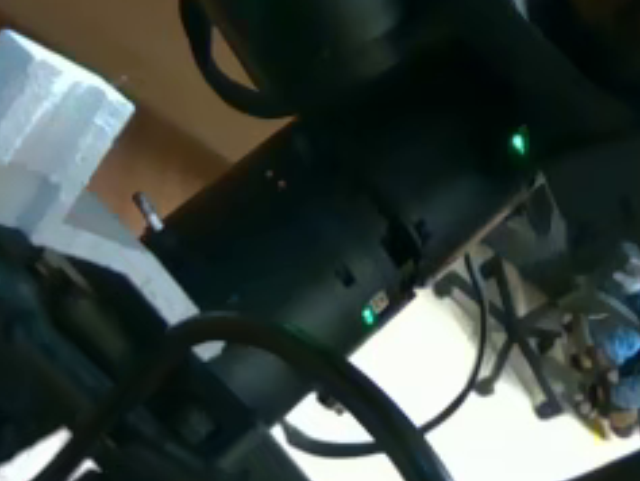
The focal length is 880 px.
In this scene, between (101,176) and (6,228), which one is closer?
(6,228)

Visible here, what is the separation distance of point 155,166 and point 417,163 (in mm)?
653

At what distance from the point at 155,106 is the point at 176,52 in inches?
2.70

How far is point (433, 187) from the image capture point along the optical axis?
0.215 meters

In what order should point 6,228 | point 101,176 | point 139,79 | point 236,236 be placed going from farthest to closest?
point 139,79 → point 101,176 → point 236,236 → point 6,228

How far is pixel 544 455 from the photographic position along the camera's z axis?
8.874 ft

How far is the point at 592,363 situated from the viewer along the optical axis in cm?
285.3

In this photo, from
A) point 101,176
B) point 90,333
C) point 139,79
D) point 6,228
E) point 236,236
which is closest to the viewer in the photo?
point 6,228

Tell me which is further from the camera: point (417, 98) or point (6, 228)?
point (417, 98)

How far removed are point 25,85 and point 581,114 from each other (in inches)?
4.22

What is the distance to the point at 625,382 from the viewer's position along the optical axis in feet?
8.847

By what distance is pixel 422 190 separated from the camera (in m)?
0.214

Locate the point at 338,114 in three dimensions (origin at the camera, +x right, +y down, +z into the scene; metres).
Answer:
(0.006, -0.030, 0.218)

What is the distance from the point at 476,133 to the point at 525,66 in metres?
0.027

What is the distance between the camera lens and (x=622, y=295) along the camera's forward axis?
7.956 feet

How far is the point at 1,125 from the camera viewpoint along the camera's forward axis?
0.146 metres

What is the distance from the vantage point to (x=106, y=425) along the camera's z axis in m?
0.166

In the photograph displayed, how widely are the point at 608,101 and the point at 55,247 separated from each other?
0.367ft

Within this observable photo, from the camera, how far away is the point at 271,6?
7.67 inches

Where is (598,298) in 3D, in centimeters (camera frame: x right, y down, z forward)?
(84.1, 17.4, 255.5)

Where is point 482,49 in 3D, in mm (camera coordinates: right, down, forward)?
(38, -44, 202)

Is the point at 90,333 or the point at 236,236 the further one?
the point at 236,236
